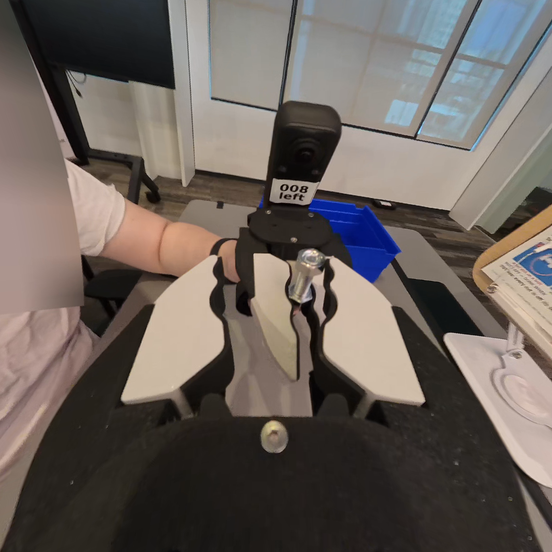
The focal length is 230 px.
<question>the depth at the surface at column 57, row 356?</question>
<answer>0.3 metres.</answer>
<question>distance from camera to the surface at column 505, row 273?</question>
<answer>0.4 metres.</answer>
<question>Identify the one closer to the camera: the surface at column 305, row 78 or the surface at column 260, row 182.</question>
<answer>The surface at column 305, row 78.</answer>
